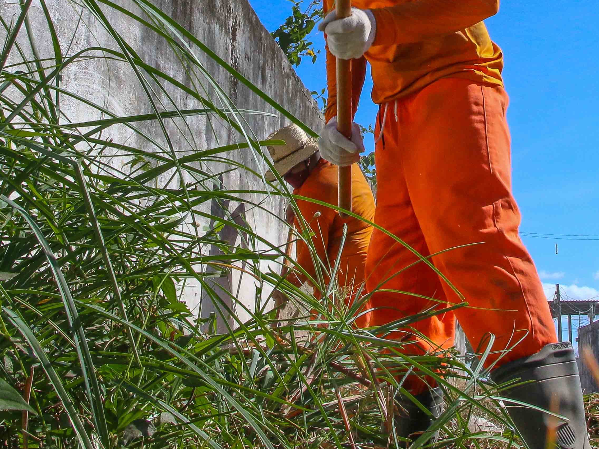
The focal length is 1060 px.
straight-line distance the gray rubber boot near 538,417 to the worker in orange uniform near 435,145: 68 centimetres
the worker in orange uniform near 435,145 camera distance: 259 centimetres
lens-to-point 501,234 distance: 242 centimetres
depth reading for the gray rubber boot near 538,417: 226 centimetres
